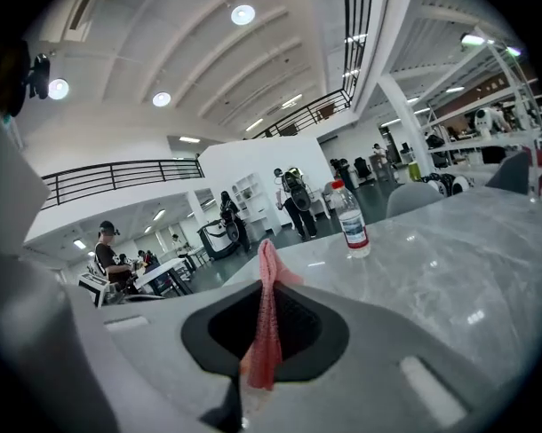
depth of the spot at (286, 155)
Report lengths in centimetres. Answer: 340cm
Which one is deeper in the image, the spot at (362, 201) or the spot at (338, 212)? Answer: the spot at (362, 201)
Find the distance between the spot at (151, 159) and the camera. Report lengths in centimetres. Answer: 325cm
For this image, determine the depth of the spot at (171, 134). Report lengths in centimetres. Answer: 392cm
